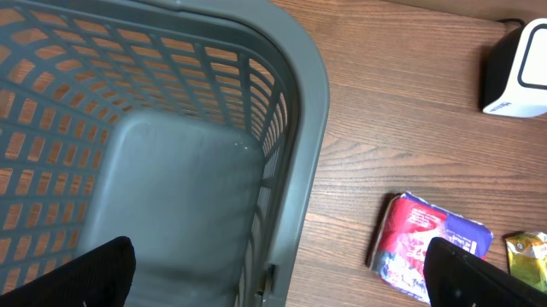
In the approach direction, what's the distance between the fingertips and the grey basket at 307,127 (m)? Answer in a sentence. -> The along-axis distance from the fingertips to the grey basket at 307,127 works out to 0.07 m.
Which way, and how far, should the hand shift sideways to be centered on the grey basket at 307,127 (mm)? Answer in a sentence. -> The lateral shift required before the jaws line up with the grey basket at 307,127 is 18 mm to the right.
